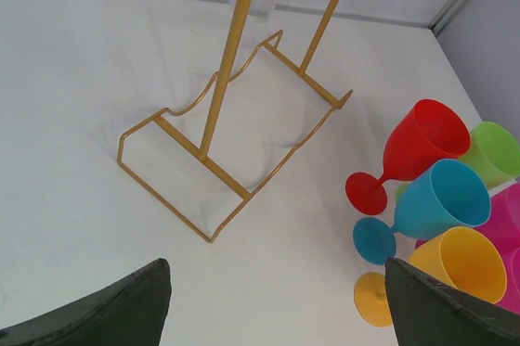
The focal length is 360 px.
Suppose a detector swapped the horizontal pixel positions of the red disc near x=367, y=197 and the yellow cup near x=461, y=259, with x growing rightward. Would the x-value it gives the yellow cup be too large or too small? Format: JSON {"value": "too small"}
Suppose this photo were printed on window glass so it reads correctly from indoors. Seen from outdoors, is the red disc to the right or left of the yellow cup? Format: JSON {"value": "right"}
